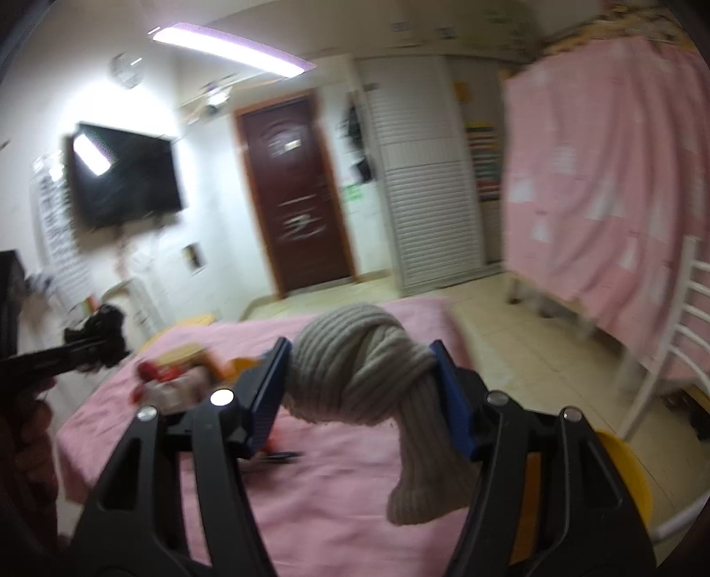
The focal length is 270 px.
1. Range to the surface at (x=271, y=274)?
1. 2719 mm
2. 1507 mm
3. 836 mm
1. 2719 mm
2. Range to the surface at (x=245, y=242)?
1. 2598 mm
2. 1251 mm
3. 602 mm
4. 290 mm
1. 2598 mm
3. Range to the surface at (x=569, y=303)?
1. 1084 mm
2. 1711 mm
1. 1084 mm
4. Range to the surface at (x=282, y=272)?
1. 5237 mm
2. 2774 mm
2. 2774 mm
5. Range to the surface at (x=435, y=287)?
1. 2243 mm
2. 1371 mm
1. 2243 mm
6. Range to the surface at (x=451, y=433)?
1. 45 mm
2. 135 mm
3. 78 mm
3. 78 mm
